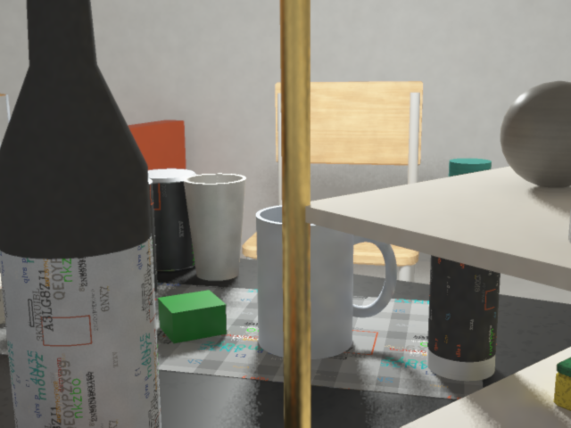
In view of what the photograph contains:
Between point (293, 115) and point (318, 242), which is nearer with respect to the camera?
point (293, 115)

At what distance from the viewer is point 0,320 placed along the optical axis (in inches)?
25.60

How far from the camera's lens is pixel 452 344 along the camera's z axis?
53.2 cm

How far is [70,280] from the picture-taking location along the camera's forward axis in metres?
0.33

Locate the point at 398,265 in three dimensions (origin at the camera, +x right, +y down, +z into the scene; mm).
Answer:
(268, 122, 1700)

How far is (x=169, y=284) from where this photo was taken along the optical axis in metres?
0.76

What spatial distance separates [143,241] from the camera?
1.148ft

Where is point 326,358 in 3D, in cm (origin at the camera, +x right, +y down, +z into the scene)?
(3.4, 11.7, 57.6)

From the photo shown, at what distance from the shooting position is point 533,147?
1.243 feet

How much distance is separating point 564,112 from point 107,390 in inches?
10.66

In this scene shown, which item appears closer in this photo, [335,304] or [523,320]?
[335,304]

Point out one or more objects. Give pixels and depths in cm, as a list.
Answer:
- block (192,316): 60.8 cm
- cup (216,223): 75.9 cm
- ball (557,134): 37.1 cm

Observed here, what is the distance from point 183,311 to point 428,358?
20.6 cm

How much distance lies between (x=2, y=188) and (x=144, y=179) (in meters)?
0.07

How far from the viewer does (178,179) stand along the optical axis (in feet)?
2.58

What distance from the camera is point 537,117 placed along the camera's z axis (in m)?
0.38

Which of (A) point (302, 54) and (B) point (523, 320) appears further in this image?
(B) point (523, 320)

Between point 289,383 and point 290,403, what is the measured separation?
0.037 ft
